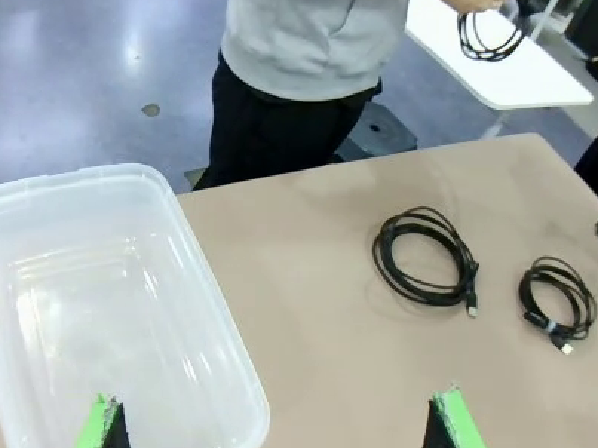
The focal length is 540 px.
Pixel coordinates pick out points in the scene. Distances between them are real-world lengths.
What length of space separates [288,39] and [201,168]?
1.291 metres

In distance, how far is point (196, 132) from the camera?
214.4 cm

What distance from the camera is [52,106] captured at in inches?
79.01

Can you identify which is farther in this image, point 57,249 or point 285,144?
point 285,144

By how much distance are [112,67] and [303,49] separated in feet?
5.828

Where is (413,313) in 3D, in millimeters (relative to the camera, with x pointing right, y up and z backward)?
(149, -115, -683)

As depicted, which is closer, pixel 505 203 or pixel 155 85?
pixel 505 203

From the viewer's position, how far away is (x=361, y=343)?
63.0 cm

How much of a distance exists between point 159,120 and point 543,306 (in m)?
1.743

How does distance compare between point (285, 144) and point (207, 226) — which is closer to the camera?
point (207, 226)

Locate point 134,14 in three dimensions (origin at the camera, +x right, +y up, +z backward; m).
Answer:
(-0.865, 1.138, -2.648)

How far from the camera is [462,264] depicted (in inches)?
29.50

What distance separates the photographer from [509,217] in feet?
2.911

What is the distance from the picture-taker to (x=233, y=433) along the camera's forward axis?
469 millimetres

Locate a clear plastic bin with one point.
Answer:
[212,295]

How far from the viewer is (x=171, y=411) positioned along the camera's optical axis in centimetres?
50.2

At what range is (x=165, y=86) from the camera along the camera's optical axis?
229.2 centimetres

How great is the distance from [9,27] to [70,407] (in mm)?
2493
